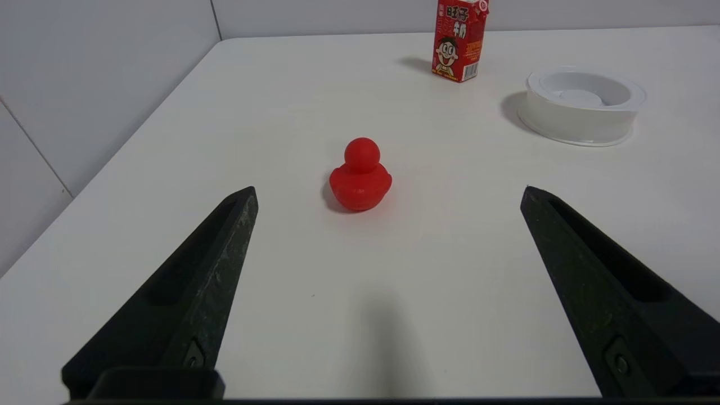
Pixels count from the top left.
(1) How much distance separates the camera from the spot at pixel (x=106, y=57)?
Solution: 13.5 inches
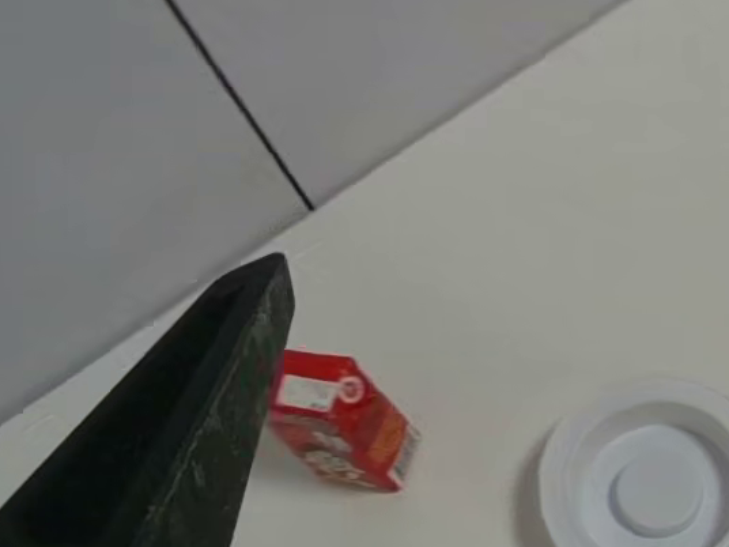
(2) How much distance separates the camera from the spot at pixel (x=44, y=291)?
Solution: 21.3 inches
